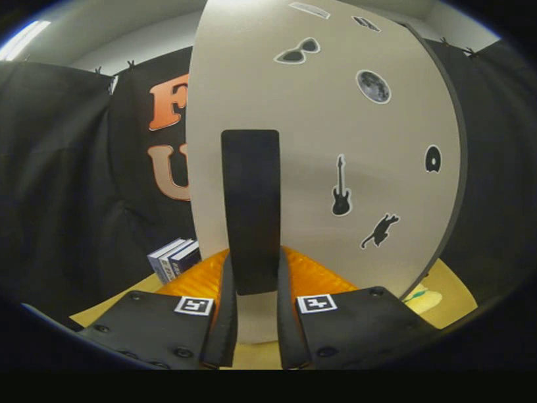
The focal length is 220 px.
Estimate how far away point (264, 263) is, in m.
0.125
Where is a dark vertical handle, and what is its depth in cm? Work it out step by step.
Pixel: (249, 144)
Edge pixels: (226, 212), (280, 210)
Apparent size = √((280 - 226)² + (212 - 210)²) = 54 px
Physical size ≈ 3.1 cm
Depth = focal length × physical size / apparent size = 220 × 3.1 / 54 = 12.6 cm
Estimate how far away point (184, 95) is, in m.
0.875
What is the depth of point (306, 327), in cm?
5.7
